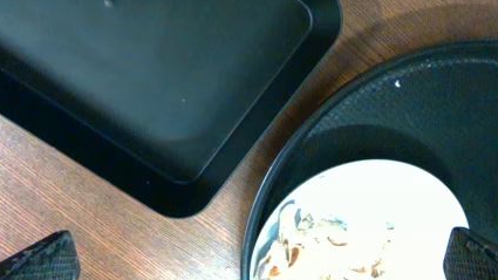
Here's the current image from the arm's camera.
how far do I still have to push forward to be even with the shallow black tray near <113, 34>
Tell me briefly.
Something like 0.196 m.
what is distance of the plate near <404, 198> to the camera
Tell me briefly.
Looks like 0.316 m.
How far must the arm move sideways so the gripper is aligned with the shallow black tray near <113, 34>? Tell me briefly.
0.108 m left.
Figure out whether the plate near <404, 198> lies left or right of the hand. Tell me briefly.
Confirmed: right.
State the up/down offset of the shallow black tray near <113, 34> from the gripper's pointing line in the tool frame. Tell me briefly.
0.006 m up.
